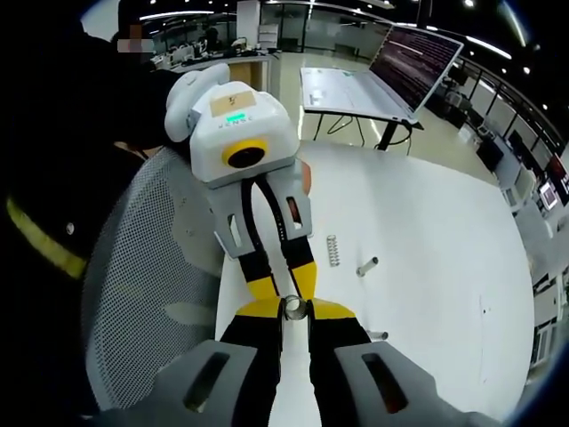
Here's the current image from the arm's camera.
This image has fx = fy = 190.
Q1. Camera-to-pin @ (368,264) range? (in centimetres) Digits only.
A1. 25.1

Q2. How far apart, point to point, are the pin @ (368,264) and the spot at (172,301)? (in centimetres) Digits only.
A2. 28.7

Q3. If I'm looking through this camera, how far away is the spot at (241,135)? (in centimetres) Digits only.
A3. 8.7

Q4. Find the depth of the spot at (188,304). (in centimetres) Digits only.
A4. 23.2

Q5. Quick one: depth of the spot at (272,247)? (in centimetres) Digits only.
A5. 30.6

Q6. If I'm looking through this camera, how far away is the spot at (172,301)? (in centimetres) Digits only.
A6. 20.5

